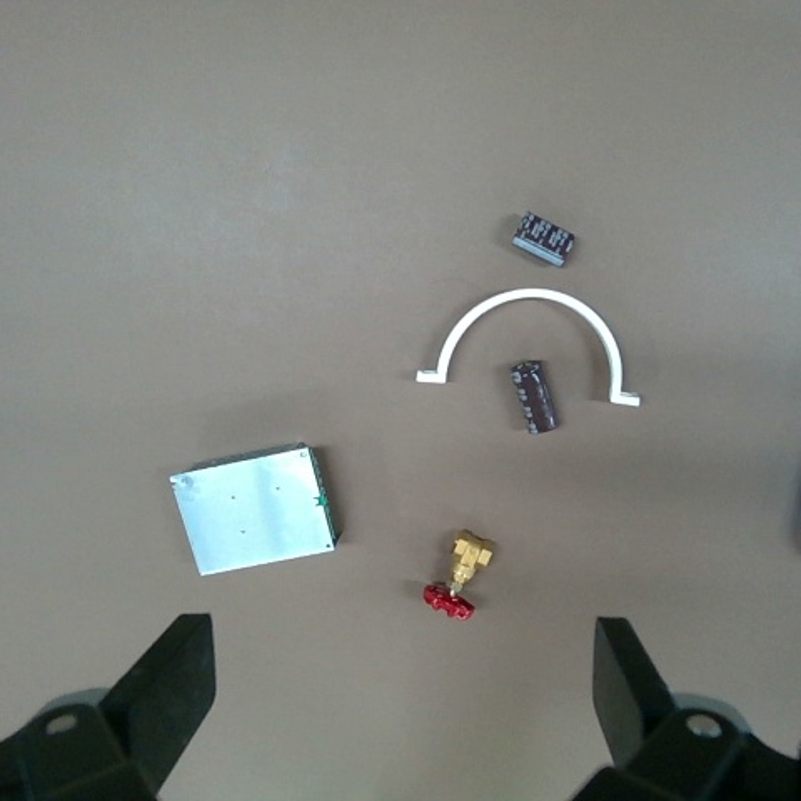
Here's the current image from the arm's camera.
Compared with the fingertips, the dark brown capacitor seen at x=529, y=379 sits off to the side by 8.4 cm to the right.
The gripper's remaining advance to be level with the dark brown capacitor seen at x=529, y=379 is 41.0 cm.
